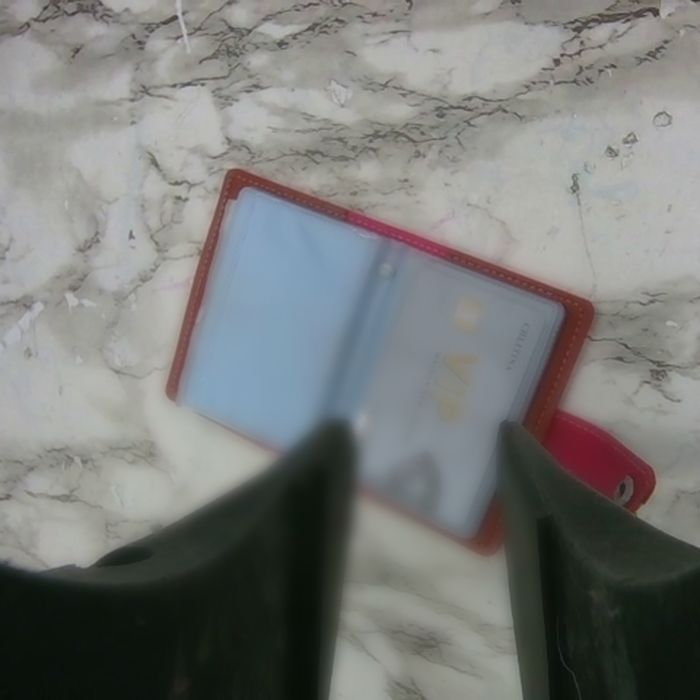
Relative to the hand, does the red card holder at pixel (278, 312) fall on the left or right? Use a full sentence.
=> Aligning the TCP with the red card holder at pixel (278, 312) requires a shift to the left.
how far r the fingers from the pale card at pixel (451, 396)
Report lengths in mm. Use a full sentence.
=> The separation between the fingertips and the pale card at pixel (451, 396) measures 84 mm.
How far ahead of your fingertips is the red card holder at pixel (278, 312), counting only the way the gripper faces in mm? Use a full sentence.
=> The axial distance from the jaws to the red card holder at pixel (278, 312) is 92 mm.
